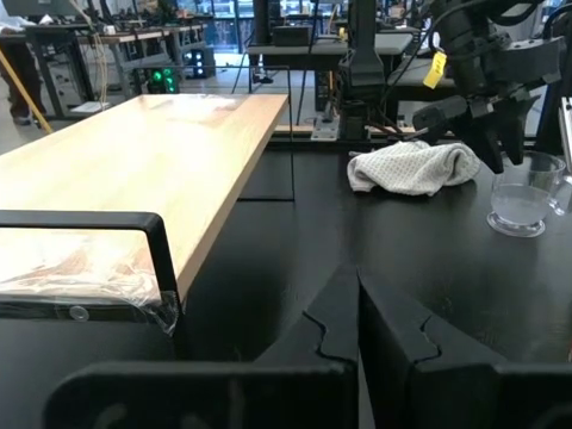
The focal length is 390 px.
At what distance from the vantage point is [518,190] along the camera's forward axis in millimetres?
426

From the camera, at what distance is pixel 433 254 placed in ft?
1.347

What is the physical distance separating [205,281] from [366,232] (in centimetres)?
19.4

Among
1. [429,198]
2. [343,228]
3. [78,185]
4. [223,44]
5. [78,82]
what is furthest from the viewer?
[223,44]

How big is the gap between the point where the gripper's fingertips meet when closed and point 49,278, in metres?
0.131

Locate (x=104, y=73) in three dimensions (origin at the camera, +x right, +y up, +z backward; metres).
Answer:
(-1.838, 1.437, -4.095)

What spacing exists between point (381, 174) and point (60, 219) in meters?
0.464

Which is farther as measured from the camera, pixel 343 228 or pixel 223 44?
pixel 223 44

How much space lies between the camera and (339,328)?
0.068 metres

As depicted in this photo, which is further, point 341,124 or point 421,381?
point 341,124

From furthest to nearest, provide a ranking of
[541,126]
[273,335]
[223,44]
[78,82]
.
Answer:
[223,44]
[78,82]
[541,126]
[273,335]

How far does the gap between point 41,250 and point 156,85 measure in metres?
5.097

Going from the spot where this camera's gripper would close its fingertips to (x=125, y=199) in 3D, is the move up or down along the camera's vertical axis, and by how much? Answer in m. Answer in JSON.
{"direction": "up", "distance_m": 0.029}

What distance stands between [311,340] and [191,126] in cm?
34.7

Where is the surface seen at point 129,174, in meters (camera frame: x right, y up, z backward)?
(-0.107, 0.027, -0.276)

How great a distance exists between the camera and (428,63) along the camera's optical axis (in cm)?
124.6

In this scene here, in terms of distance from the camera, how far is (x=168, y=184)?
257mm

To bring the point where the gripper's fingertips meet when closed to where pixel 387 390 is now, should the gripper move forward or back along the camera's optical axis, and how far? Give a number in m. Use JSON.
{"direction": "back", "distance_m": 0.037}

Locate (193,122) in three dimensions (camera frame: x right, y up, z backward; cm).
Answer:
(-9.1, 9.2, -39.4)

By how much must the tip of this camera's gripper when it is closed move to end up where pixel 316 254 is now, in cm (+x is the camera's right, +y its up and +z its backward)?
(1.4, -2.4, -31.9)

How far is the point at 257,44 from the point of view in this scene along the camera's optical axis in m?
1.202

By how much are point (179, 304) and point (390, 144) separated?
24.95 inches

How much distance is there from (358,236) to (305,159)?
0.272m

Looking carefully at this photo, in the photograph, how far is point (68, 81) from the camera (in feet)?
13.311

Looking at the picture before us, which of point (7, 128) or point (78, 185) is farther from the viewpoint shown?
point (7, 128)

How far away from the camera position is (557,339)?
0.293 m

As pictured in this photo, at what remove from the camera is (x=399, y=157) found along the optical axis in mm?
561
